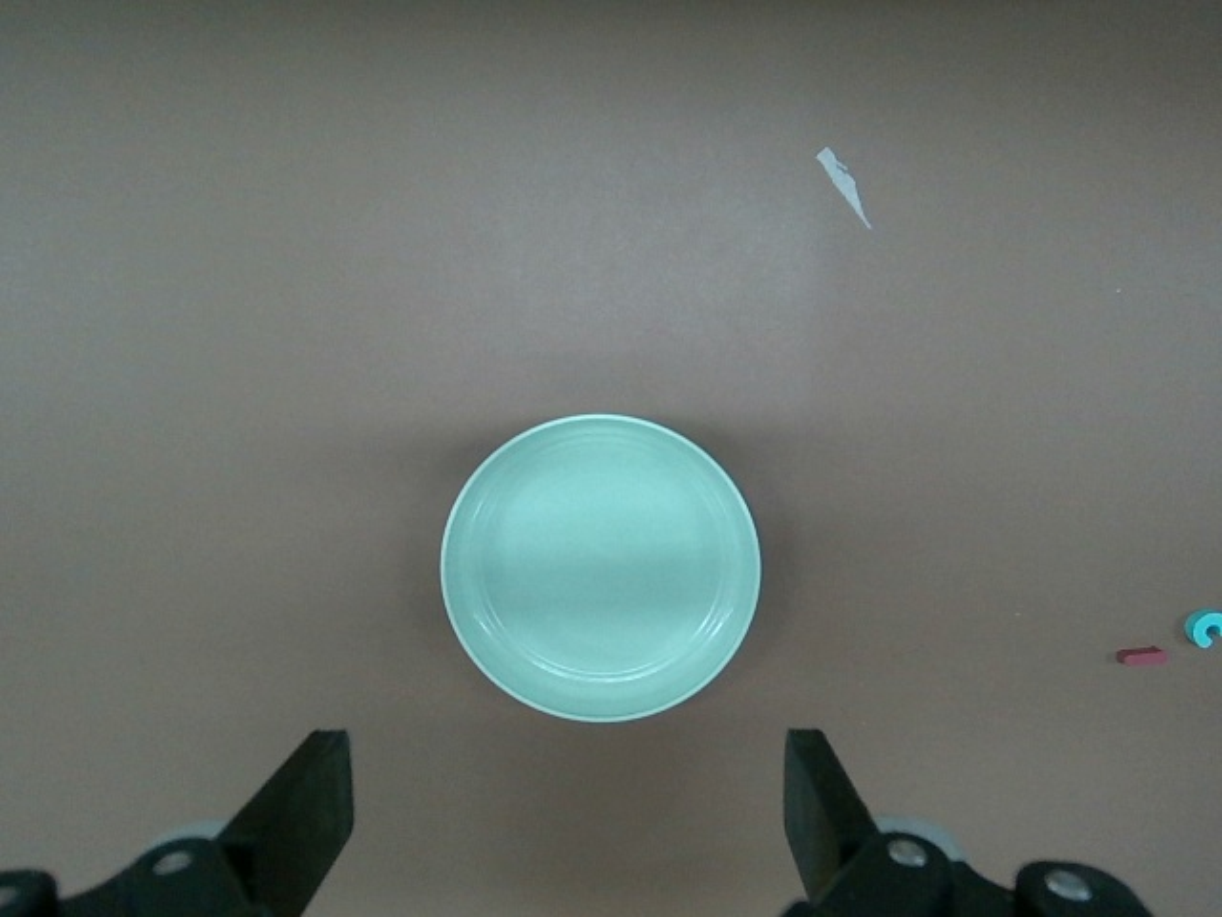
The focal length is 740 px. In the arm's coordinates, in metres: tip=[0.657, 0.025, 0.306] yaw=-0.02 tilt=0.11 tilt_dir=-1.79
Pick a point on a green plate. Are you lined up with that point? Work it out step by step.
Green plate: at (600, 549)
Going straight down, the gripper lands at: (610, 471)
Offset right in the image ≈ -0.008 m
Offset up in the image ≈ -0.051 m
Image right, in the arm's axes = (cos(yaw), sin(yaw)) = (cos(-0.02), sin(-0.02)) = (1.000, -0.020)
Image up, in the arm's axes = (-sin(yaw), cos(yaw)) = (0.020, 1.000)
Move = offset right × image right + offset up × image up = -0.008 × (1.000, -0.020) + (-0.051) × (0.020, 1.000) = (-0.009, -0.051) m
New position = tip + move = (0.657, 0.025) + (-0.009, -0.051) = (0.648, -0.026) m
Length of the move = √((-0.009)² + (-0.051)²) = 0.052 m
Lined up (within 0.02 m)? 0.052 ≥ 0.02, so no
